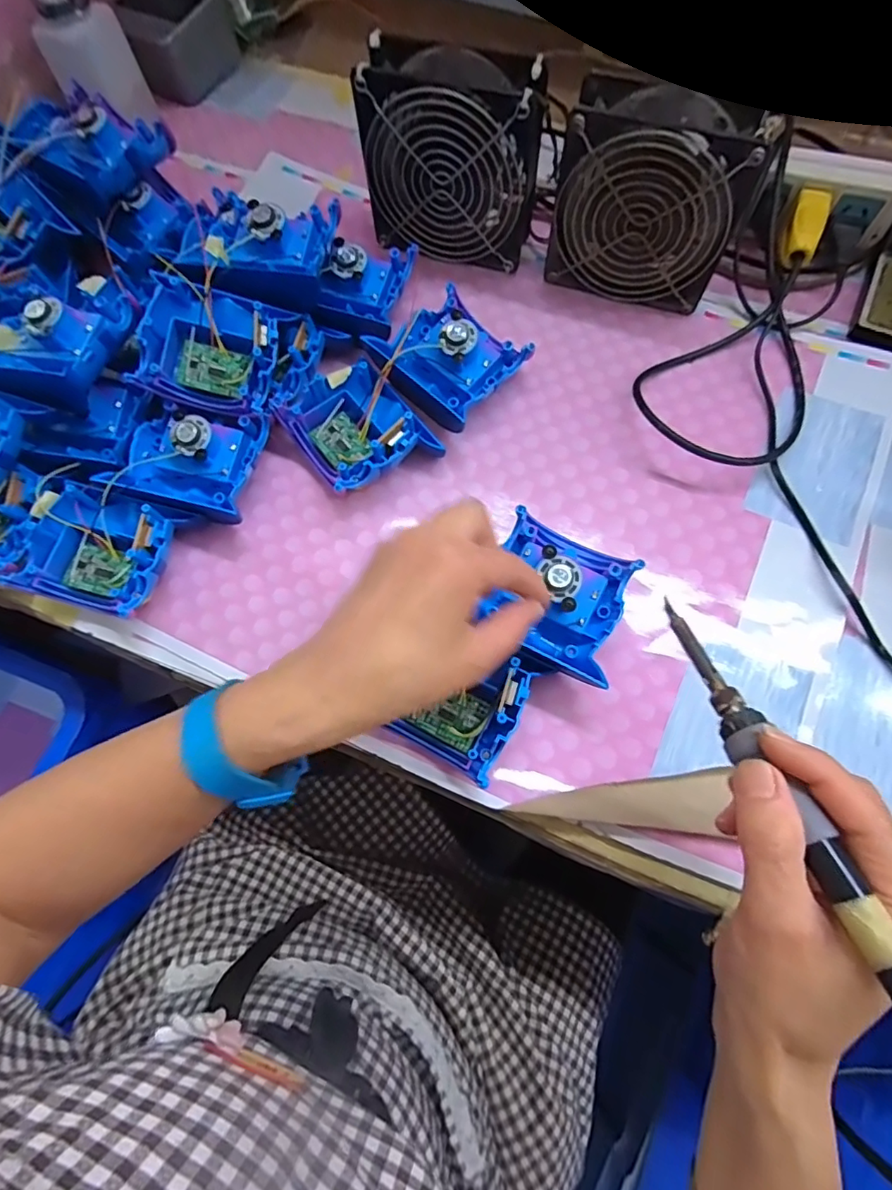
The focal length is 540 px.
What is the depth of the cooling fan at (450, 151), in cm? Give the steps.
Opposite edges: (446, 45), (446, 261)
Physical size: about 15.7 cm
Apparent size = 261 - 45 = 216 px
Distance = focal length * physical size / apparent size = 540 * 15.7 / 216 = 39.2 cm
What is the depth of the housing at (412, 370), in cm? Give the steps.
Opposite edges: (316, 471), (482, 326)
Physical size: about 15.5 cm
Apparent size = sqrt((482 - 316)^2 + (471 - 326)^2) = 220 px
Distance = focal length * physical size / apparent size = 540 * 15.5 / 220 = 38.0 cm
